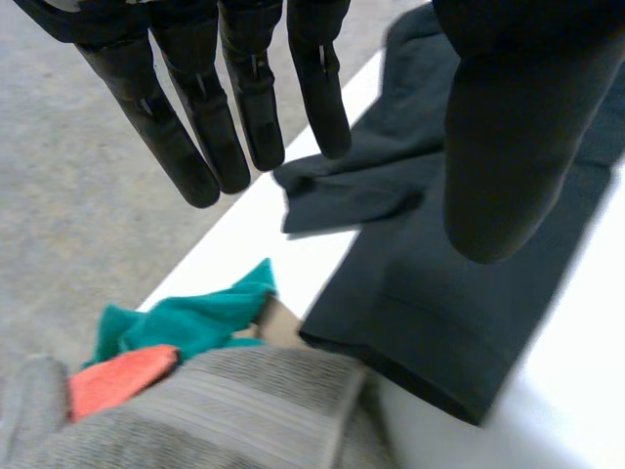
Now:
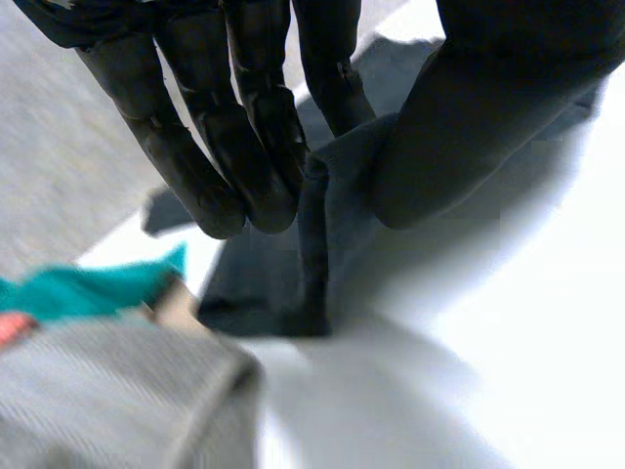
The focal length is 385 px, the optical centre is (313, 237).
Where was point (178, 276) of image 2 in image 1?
[271, 293]
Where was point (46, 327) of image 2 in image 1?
[189, 354]
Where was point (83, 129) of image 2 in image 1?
[153, 161]
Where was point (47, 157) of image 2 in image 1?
[126, 191]
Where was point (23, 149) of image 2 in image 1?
[106, 187]
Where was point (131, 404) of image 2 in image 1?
[283, 416]
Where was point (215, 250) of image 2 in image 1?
[299, 265]
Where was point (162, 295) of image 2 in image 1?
[262, 313]
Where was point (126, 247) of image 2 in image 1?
[205, 265]
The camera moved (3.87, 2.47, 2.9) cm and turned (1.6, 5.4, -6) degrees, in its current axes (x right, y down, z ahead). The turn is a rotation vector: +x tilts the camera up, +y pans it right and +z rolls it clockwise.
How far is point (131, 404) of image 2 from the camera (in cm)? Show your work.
Match in image 1: (283, 416)
Lens distortion: small
Corrected for the turn = (283, 416) rotated by (-1.6, -5.4, 6) degrees = (226, 426)
Disparity in x = 226 − 131 = 95 px
Pixels from centre = 226 − 313 = -87 px
Depth = (focal length × move right − pixels from centre × move ahead) / disparity = (385 × 3.87 − (-87) × 2.9) / 95 = (1489.95 − (-252.3)) / 95 = 1742.25 / 95 = 18.3 cm
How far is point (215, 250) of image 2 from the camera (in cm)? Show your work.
Match in image 1: (299, 265)
Lens distortion: small
Corrected for the turn = (299, 265) rotated by (-1.6, -5.4, 6) degrees = (259, 273)
Disparity in x = 259 − 215 = 44 px
Pixels from centre = 259 − 313 = -54 px
Depth = (focal length × move right − pixels from centre × move ahead) / disparity = (385 × 3.87 − (-54) × 2.9) / 44 = (1489.95 − (-156.6)) / 44 = 1646.55 / 44 = 37.4 cm
